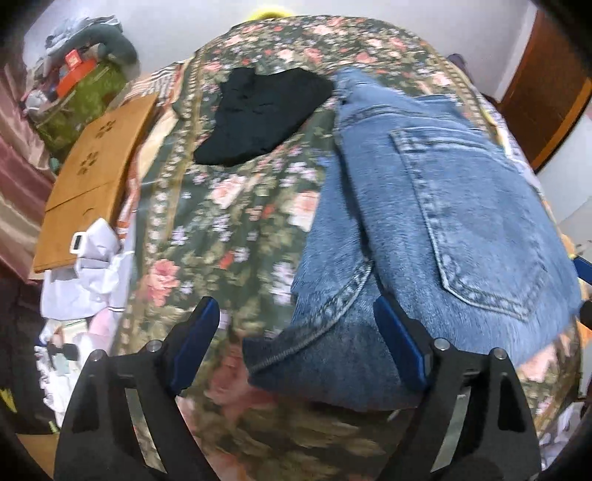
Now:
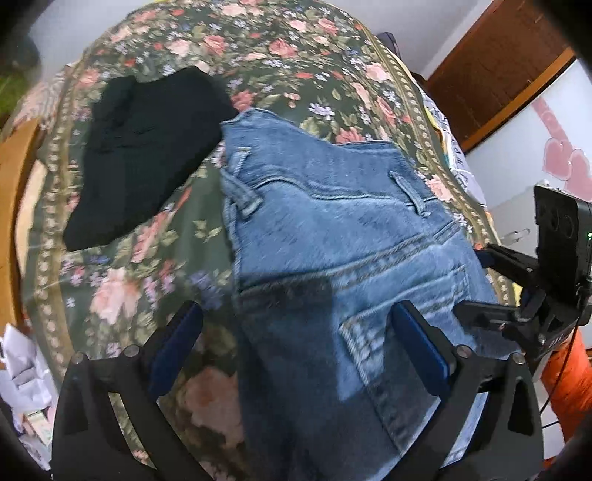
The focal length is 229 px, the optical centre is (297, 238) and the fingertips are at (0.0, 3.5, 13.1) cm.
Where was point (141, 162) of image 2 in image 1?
[265, 120]
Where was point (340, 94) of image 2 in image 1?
[407, 84]
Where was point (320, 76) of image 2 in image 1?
[392, 72]
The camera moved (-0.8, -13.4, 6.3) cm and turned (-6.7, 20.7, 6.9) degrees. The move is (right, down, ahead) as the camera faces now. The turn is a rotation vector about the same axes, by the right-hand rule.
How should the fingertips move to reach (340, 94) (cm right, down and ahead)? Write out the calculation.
Same point in image 1: (407, 84)
Lens distortion: too large to triangulate
Depth by eye: about 23.4 cm
Right of the camera: about 5.2 cm
Down from the camera: about -17.5 cm
Offset = (right, down, depth) - fingertips = (5.2, -17.5, 23.4) - (0.0, 3.5, 13.1) = (5.2, -21.0, 10.3) cm
If I closed now, would that point be between the fingertips? no
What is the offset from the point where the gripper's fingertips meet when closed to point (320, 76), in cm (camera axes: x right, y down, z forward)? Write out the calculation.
Same point in image 1: (392, 72)
Lens distortion: too large to triangulate
Depth by eye: about 23.0 cm
Right of the camera: about 2.8 cm
Down from the camera: about -20.1 cm
Offset = (right, down, depth) - fingertips = (2.8, -20.1, 23.0) - (0.0, 3.5, 13.1) = (2.8, -23.6, 9.9) cm
If I closed now, would that point be between the fingertips? no
